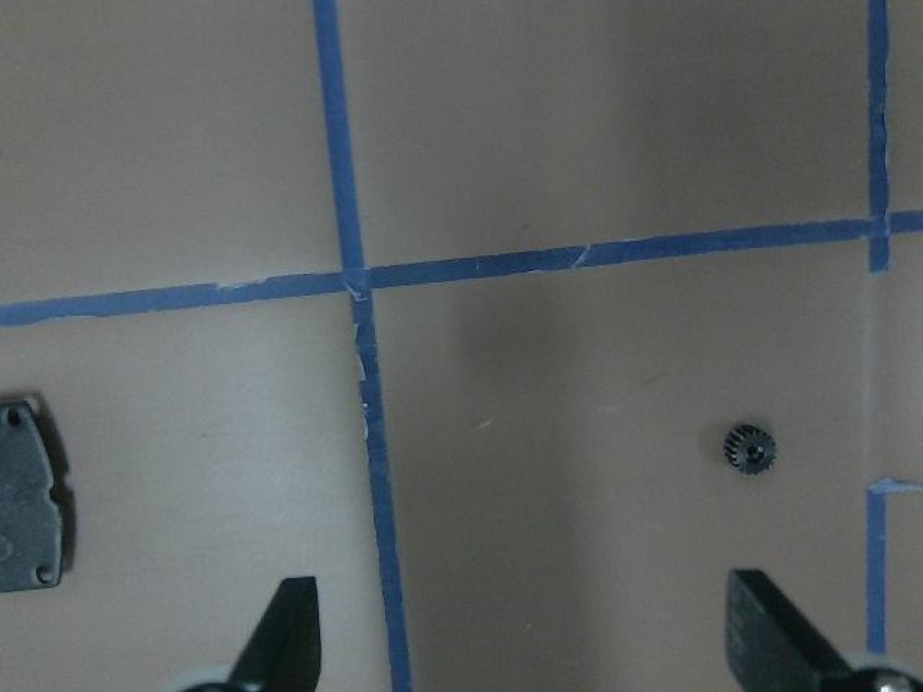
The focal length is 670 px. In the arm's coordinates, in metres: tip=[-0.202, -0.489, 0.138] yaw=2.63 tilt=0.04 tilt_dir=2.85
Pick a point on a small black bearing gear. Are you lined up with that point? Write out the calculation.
Small black bearing gear: pixel (747, 446)
Going straight down, the gripper lands at: (481, 435)
Error right in the picture ~ 0.125 m
Error up in the picture ~ -0.007 m
Picture right, in the arm's axes = (cos(yaw), sin(yaw)) = (cos(2.63), sin(2.63)) = (-0.872, 0.490)
Picture up, in the arm's axes = (-sin(yaw), cos(yaw)) = (-0.490, -0.872)
Move = error right * picture right + error up * picture up = 0.125 * (-0.872, 0.490) + (-0.007) * (-0.490, -0.872) = (-0.106, 0.067) m
New position = tip + move = (-0.202, -0.489) + (-0.106, 0.067) = (-0.308, -0.422) m
Distance to move = sqrt((-0.106)**2 + 0.067**2) = 0.125 m
Lined up (within 0.02 m)? 0.125 >= 0.02, so no
